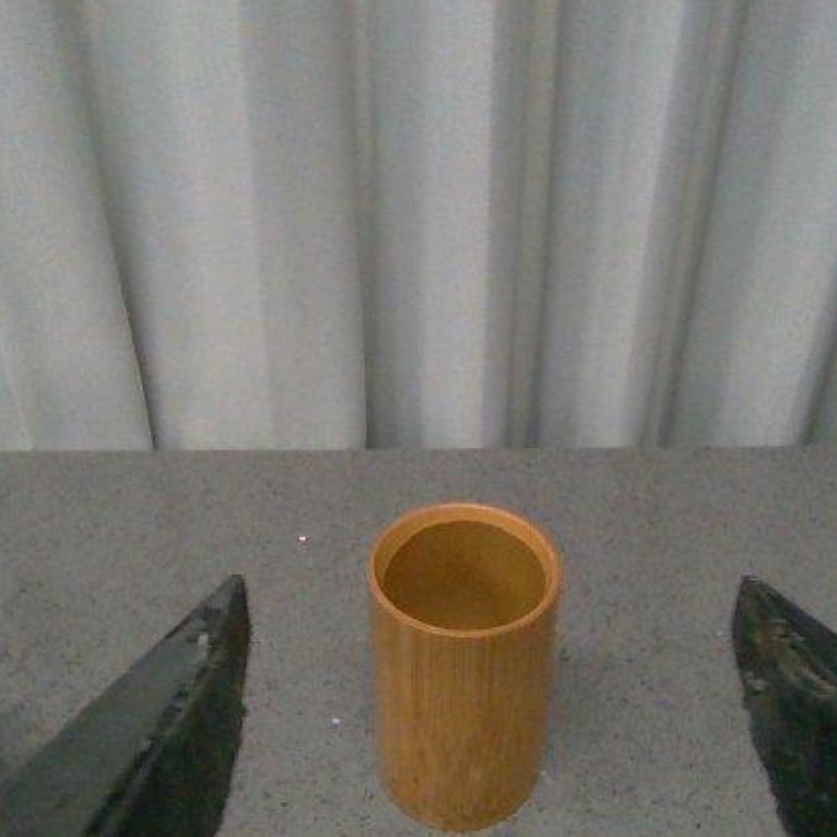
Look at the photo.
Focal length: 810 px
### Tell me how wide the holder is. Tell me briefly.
Maybe 0.074 metres.

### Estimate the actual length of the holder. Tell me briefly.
Estimated 0.148 metres.

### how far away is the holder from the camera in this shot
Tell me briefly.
It's roughly 0.309 metres from the lens.

